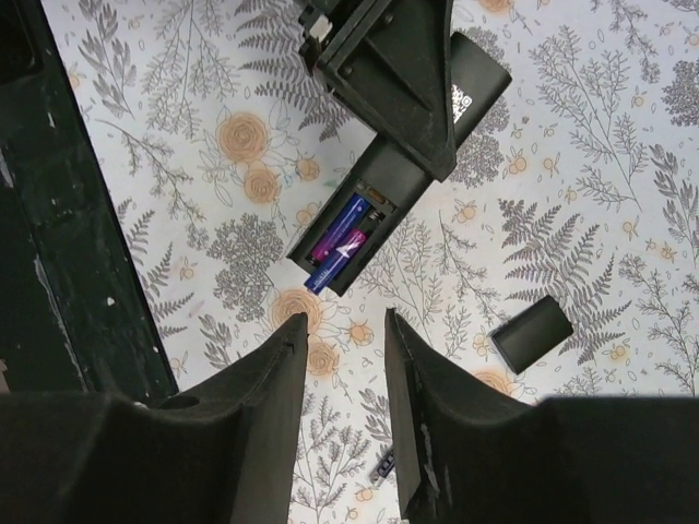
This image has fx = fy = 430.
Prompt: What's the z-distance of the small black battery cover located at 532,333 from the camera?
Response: 35.1 cm

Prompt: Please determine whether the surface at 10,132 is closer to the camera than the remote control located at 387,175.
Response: no

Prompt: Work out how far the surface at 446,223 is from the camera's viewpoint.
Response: 35.2 cm

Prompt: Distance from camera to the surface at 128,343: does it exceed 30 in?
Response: no

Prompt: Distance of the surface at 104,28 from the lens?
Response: 33.2 cm

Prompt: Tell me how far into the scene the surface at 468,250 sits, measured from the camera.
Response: 35.4 cm

